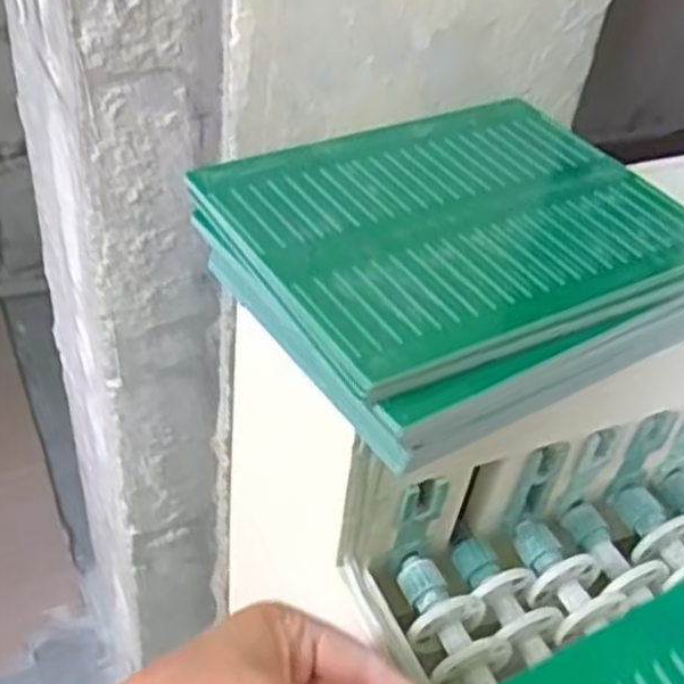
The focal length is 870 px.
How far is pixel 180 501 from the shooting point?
39.60 inches

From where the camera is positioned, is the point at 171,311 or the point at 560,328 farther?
the point at 171,311

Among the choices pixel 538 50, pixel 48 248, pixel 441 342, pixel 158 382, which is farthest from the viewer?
pixel 48 248

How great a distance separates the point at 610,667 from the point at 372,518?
0.409ft

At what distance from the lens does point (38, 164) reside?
0.959m

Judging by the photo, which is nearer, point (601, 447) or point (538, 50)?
point (601, 447)

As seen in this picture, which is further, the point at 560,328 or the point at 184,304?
the point at 184,304

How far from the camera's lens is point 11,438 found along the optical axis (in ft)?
5.876

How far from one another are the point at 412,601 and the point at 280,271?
0.589 ft

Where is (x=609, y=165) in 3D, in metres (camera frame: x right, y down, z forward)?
(0.138, -0.090, 0.462)

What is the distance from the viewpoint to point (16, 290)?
2.405 metres

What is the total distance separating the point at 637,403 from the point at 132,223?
1.501 feet

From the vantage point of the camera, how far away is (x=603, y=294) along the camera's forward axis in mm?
374

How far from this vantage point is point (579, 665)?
34.1 cm

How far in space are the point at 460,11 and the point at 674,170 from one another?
0.250m

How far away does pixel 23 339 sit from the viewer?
2.109 meters

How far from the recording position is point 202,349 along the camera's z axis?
0.860 meters

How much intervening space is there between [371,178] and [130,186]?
13.63 inches

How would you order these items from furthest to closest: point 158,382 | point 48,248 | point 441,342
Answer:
point 48,248 → point 158,382 → point 441,342

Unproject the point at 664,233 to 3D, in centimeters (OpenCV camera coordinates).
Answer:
(14.9, -5.0, 41.4)

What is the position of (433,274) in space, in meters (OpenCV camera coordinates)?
(0.038, -0.028, 0.372)

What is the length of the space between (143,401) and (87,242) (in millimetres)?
192

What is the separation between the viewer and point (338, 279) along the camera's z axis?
0.362 metres
